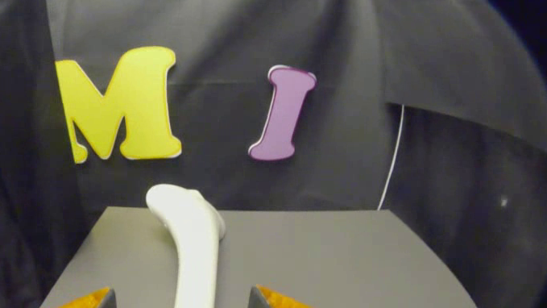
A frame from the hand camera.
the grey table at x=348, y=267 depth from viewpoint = 28 centimetres
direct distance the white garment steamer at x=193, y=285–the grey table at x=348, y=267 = 19 centimetres
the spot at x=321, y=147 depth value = 76 centimetres
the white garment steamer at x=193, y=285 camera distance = 17 centimetres
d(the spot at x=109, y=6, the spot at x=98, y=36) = 11 centimetres
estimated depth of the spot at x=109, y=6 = 46 centimetres
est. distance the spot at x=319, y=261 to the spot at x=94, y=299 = 25 centimetres
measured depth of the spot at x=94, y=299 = 9 centimetres
